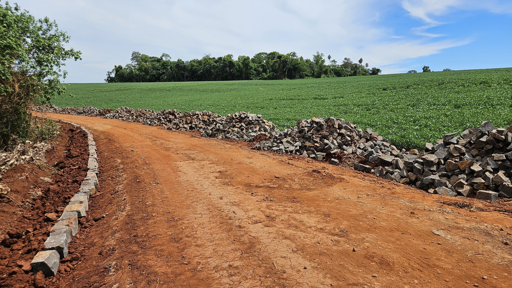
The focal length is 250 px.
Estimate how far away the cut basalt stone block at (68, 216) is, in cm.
488.7
